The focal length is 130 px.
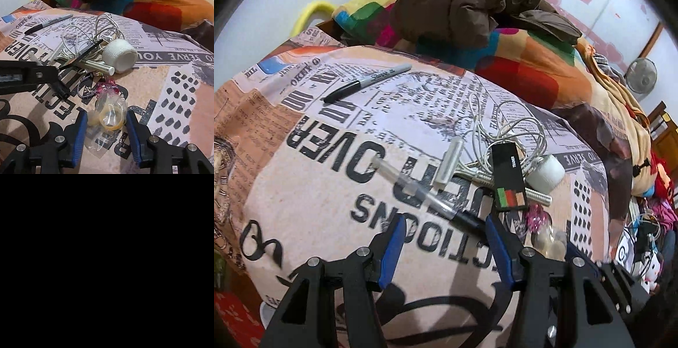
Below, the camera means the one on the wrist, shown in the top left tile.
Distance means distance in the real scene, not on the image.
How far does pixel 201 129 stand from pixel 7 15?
2.132 ft

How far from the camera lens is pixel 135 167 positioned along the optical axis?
0.099 metres

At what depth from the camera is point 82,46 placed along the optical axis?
203 mm

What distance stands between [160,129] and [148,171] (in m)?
0.044

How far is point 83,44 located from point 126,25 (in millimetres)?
101

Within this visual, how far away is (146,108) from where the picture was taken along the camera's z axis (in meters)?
0.134

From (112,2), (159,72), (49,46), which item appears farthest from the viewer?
(112,2)

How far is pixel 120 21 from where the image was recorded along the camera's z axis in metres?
0.251

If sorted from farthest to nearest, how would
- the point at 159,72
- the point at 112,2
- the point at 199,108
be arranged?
the point at 112,2
the point at 159,72
the point at 199,108

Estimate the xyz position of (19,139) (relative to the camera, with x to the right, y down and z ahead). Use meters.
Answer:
(-0.098, 0.061, 0.114)

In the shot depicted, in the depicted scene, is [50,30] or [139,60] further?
[50,30]

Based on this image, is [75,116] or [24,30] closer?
[75,116]

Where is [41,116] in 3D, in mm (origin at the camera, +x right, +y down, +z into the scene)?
(-75, 35, 132)

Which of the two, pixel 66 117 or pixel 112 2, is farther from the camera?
pixel 112 2

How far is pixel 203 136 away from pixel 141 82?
0.101 meters

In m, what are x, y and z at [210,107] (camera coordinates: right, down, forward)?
(0.133, 0.028, 0.126)

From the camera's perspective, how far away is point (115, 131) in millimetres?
121

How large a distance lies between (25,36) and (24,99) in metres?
0.201

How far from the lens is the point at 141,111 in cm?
13.3

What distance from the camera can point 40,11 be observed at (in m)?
0.348

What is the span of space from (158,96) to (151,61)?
0.058 meters

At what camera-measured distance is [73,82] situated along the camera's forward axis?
0.159 meters

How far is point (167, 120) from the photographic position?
12.4 cm
